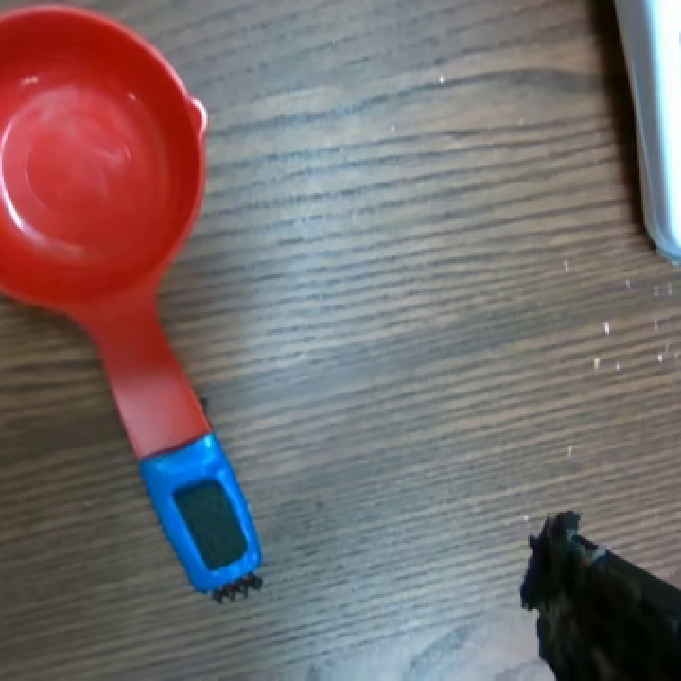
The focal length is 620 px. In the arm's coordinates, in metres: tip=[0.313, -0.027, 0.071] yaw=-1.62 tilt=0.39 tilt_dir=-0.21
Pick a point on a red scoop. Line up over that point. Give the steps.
Red scoop: pixel (63, 161)
Going straight down, the gripper lands at: (229, 456)
Gap right in the picture ≈ -0.044 m
Gap up in the picture ≈ 0.075 m
Picture right, in the arm's axes = (cos(yaw), sin(yaw)) = (cos(-1.62), sin(-1.62)) = (-0.049, -0.999)
Picture up, in the arm's axes = (-sin(yaw), cos(yaw)) = (0.999, -0.049)
Move = gap right × picture right + gap up × picture up = -0.044 × (-0.049, -0.999) + 0.075 × (0.999, -0.049) = (0.077, 0.040) m
Goal = tip + move = (0.313, -0.027) + (0.077, 0.040) = (0.390, 0.013) m
Distance to move = √(0.077² + 0.040²) = 0.087 m
Lined up before the move (within 0.02 m)? 0.087 ≥ 0.02, so no
